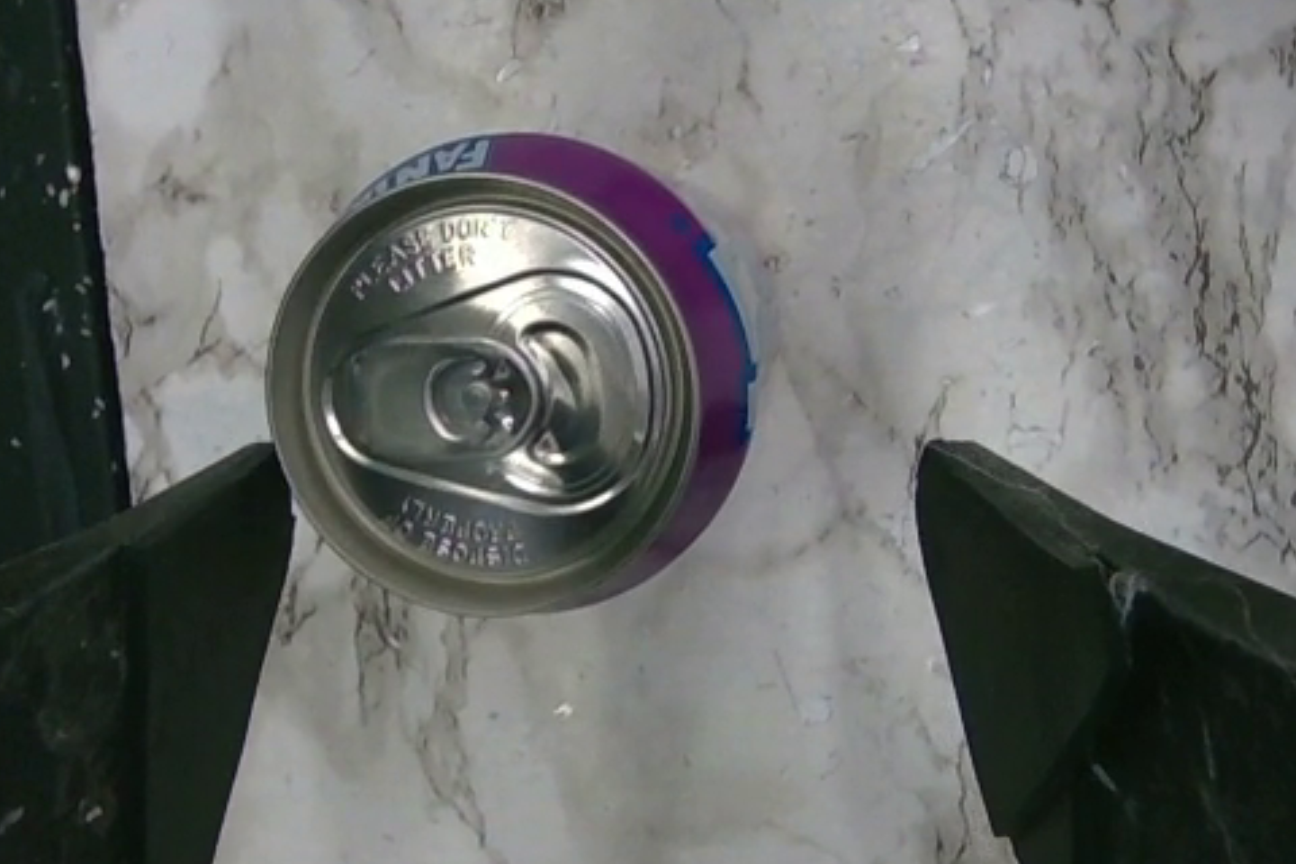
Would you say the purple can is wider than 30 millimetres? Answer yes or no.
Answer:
Yes.
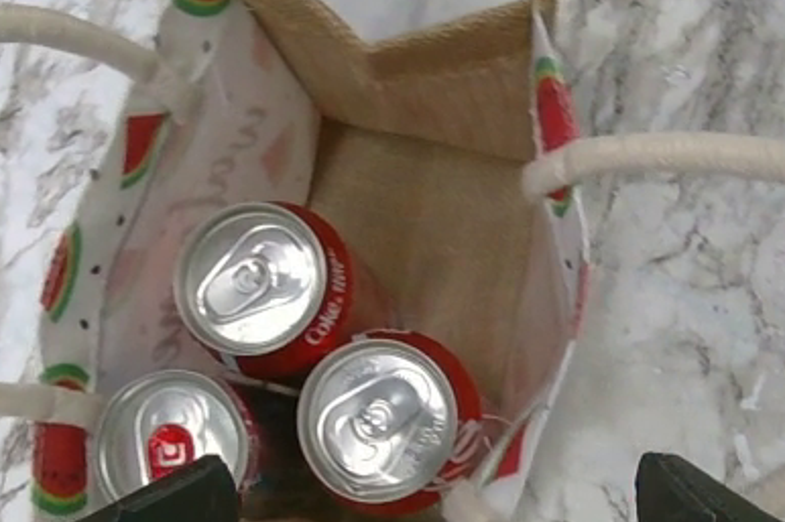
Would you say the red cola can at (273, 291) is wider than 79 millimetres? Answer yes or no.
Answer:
No.
